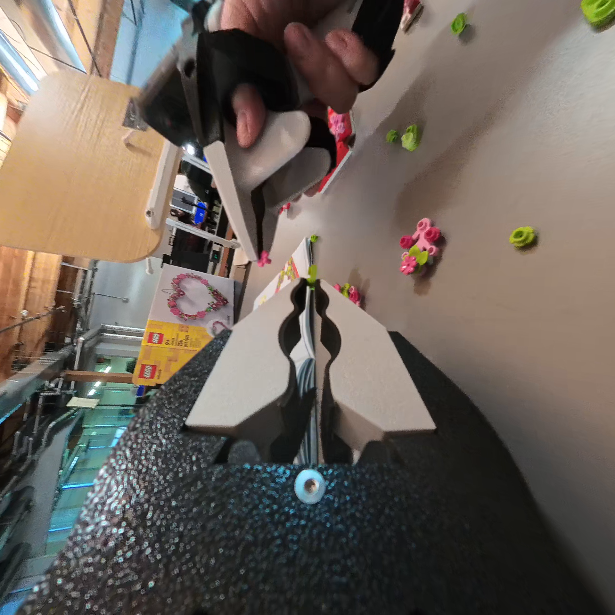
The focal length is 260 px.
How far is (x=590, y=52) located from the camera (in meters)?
0.092

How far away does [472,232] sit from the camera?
0.384 feet

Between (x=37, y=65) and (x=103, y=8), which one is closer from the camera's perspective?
(x=37, y=65)

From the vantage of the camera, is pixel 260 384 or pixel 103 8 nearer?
pixel 260 384

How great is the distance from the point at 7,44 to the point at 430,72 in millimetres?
4291

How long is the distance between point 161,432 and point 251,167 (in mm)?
134

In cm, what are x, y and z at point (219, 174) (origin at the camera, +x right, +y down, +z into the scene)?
(-4.8, -7.3, 14.1)

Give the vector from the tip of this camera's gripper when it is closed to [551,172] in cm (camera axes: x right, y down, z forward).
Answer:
(9.0, -3.5, -5.7)

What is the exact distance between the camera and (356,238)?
196mm

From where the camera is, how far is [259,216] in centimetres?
15.9

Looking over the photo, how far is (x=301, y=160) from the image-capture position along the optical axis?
163 millimetres

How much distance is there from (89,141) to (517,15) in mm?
574

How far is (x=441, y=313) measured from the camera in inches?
4.84

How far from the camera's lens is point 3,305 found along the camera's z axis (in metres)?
4.182

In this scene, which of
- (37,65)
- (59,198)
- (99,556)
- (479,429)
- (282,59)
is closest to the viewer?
(99,556)

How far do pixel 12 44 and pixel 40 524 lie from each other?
738.0 cm

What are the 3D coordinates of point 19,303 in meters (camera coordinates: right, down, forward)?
(-4.827, -0.062, 4.328)

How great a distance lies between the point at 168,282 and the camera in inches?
19.02

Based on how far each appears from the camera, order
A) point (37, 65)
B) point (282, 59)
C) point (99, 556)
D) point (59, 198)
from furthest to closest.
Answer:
point (37, 65), point (59, 198), point (282, 59), point (99, 556)

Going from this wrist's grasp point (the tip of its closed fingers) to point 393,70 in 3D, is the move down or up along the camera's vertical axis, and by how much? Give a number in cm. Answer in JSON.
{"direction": "up", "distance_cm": 16.2}

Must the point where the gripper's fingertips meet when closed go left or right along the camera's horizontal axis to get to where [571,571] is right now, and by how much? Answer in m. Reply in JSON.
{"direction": "right", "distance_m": 0.075}

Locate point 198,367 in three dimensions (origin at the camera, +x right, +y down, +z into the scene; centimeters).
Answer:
(-3.4, 1.9, 8.0)

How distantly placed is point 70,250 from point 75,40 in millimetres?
6732

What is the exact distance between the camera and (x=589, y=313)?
8.0 cm

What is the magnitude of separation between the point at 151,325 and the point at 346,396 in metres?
0.435

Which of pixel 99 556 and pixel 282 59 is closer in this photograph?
pixel 99 556

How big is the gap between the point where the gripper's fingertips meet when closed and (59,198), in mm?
479
